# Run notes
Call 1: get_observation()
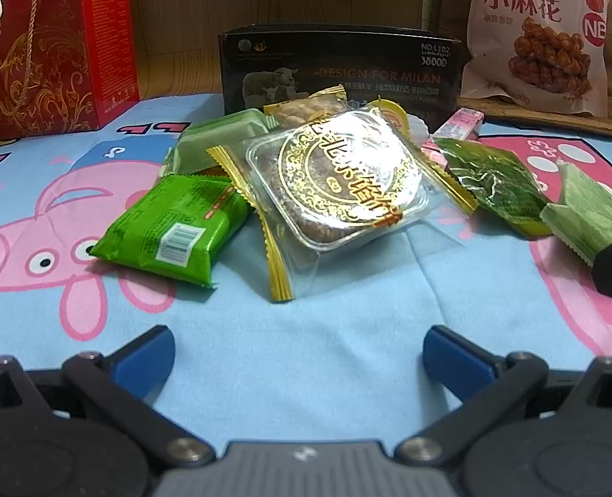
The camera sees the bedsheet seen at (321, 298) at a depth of 0.170 m.
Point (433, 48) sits 0.280 m from the camera.
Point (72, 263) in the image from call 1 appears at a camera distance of 0.187 m.
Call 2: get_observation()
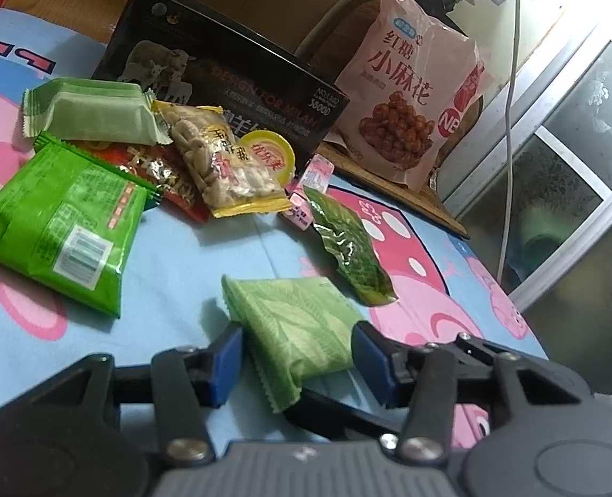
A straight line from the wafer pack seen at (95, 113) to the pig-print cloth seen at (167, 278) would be 0.099 m long.
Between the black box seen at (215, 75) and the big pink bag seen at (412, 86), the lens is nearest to the black box.
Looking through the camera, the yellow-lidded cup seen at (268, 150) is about 0.257 m away.
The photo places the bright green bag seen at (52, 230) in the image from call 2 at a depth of 0.121 m.
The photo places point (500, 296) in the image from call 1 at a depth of 0.168 m.
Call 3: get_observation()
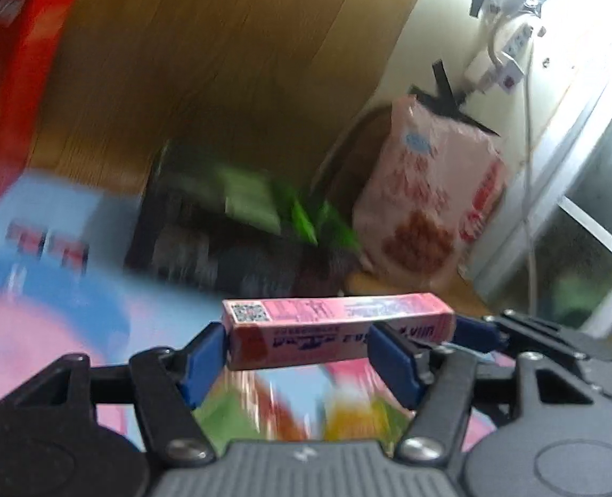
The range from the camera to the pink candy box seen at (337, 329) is 0.145 m.
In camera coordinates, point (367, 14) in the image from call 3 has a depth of 0.393 m.
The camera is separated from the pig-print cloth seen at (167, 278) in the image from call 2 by 0.169 m.
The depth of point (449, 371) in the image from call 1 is 0.120 m.
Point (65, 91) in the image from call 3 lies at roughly 0.342 m from the camera.
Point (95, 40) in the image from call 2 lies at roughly 0.317 m from the camera.
